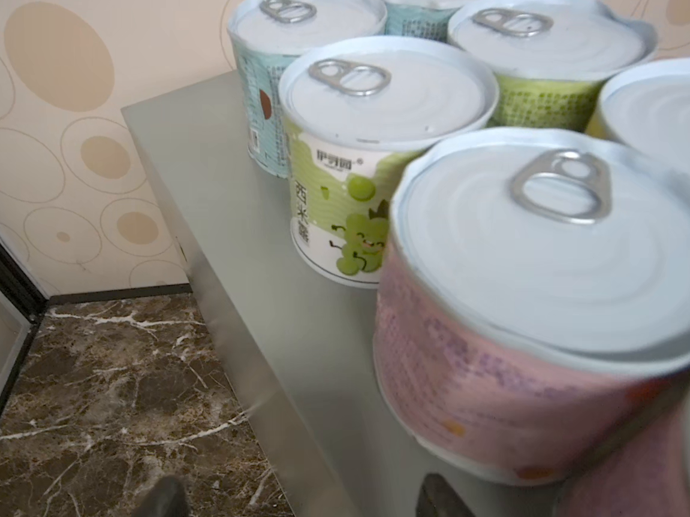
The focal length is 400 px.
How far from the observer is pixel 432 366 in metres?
0.098

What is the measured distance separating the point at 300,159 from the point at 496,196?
6.5 centimetres

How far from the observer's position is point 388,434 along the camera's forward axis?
12.5cm

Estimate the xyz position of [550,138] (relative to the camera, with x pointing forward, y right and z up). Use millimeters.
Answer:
(122, 56, 31)

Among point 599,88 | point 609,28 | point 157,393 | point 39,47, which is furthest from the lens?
point 157,393

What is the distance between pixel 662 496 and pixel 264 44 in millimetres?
181

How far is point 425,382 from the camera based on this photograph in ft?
0.339

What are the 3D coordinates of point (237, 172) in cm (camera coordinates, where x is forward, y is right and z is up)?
(21.4, -6.0, 4.3)

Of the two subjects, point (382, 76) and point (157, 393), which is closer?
point (382, 76)

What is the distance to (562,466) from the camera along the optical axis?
0.107 m

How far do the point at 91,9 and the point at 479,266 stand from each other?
462 millimetres

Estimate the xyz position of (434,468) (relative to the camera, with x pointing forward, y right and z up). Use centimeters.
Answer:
(11.9, 2.5, -5.7)

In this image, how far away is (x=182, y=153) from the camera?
0.227 m

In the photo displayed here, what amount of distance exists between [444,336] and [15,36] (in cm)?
51.2

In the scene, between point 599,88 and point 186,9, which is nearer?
point 599,88

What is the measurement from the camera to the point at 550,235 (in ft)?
0.323

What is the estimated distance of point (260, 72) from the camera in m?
0.178

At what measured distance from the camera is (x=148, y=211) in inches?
21.54

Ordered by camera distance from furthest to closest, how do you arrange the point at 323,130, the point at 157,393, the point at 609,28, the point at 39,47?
1. the point at 157,393
2. the point at 39,47
3. the point at 609,28
4. the point at 323,130

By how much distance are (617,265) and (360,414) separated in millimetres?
79

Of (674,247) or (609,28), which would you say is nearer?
(674,247)

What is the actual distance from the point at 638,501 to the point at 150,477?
0.490m

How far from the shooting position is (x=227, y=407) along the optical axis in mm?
488
